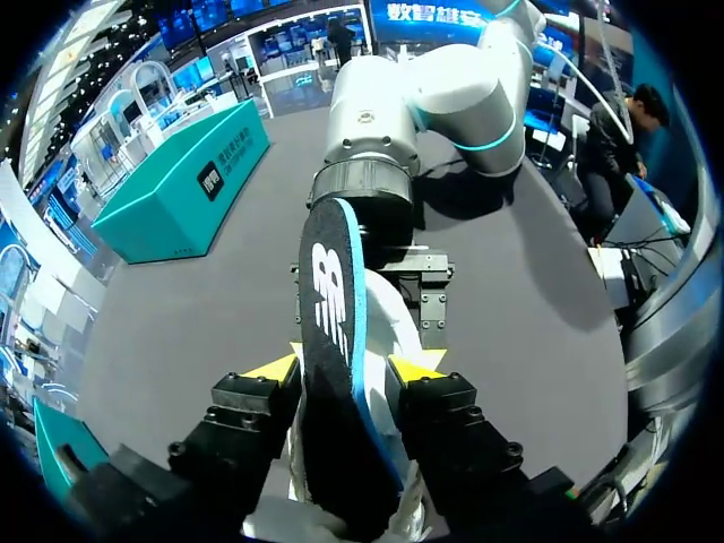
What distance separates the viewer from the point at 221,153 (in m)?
0.345

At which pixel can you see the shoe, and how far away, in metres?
[394, 322], 0.133 metres

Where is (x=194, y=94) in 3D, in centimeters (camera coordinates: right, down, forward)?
(-364.0, -400.5, 336.6)

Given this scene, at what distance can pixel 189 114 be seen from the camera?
3459 mm

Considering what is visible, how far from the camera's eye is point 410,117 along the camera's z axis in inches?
7.99

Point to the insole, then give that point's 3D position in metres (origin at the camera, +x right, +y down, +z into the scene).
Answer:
[334,339], at (-0.008, 0.027, 0.091)

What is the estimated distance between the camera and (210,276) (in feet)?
1.005

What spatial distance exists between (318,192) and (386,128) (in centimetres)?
10.1

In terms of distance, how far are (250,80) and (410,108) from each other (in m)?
6.288

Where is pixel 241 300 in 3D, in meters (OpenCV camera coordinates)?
(-0.141, 0.037, 0.276)

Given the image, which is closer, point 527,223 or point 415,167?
point 415,167

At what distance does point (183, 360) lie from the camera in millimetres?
235

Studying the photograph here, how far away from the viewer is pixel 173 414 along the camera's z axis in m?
0.192

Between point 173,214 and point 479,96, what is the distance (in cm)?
38.9

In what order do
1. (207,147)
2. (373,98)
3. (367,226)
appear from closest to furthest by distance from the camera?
(367,226), (373,98), (207,147)

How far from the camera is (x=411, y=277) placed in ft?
0.606

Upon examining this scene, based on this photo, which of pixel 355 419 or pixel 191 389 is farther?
pixel 191 389

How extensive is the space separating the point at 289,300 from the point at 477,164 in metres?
0.281

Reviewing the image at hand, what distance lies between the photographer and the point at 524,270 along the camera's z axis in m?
0.242
